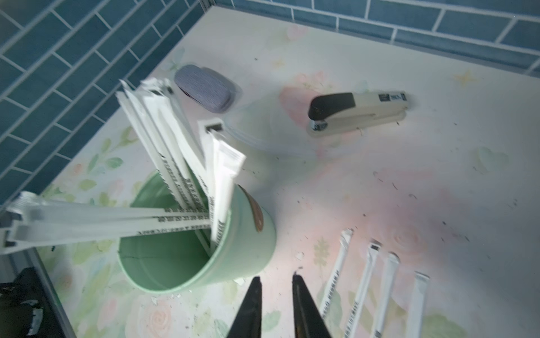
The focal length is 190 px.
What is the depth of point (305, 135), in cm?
33.9
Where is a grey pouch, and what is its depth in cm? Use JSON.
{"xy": [199, 85], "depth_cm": 40.0}
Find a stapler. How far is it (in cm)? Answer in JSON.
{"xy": [344, 111], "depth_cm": 28.9}
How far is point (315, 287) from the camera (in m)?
0.253
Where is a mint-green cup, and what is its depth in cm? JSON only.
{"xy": [166, 262], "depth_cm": 19.2}
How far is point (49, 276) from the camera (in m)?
0.359
